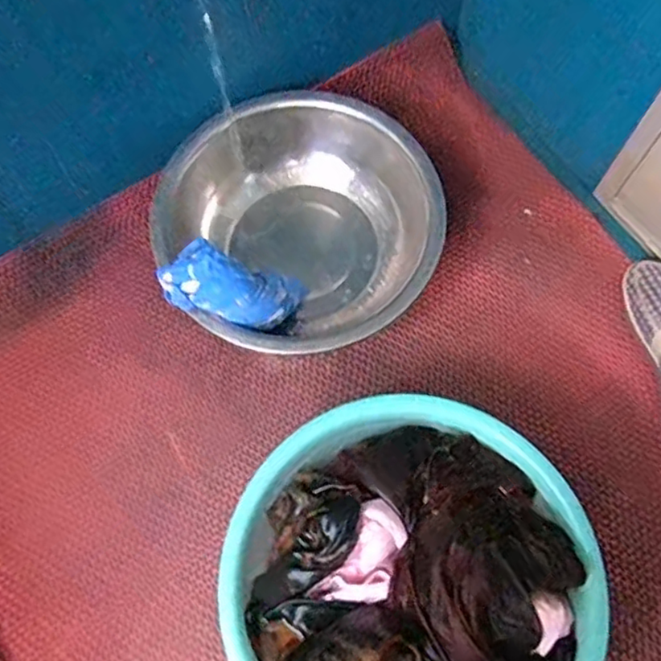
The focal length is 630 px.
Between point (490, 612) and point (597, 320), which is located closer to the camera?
point (490, 612)

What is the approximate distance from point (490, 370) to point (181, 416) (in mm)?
373

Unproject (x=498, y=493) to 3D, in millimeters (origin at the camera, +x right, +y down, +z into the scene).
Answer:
(151, 147, 564)

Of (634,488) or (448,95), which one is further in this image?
(448,95)

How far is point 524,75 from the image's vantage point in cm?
77.6

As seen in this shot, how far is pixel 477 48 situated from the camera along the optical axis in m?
0.785

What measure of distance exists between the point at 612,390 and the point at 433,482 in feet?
0.945

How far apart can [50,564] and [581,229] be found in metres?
0.733

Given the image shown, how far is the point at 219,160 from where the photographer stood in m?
0.752

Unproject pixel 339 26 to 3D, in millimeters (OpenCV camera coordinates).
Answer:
(12, -381, 785)

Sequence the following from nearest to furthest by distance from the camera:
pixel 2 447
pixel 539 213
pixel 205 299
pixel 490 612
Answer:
pixel 490 612 → pixel 205 299 → pixel 2 447 → pixel 539 213

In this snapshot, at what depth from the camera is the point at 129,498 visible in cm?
70.5

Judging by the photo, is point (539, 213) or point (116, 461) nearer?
point (116, 461)

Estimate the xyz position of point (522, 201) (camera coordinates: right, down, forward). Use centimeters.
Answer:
(24.6, -16.5, 80.2)

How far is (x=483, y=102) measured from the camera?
2.678 feet

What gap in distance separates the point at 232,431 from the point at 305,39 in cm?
49.1

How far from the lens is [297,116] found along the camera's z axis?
0.757 metres

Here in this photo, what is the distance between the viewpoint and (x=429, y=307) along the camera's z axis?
0.767 meters

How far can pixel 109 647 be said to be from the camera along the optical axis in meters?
0.654

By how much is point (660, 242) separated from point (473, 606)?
496mm

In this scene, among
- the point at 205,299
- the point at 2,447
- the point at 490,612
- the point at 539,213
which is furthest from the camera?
the point at 539,213

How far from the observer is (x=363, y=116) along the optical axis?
2.435 feet

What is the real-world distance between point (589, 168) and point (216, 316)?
511 mm
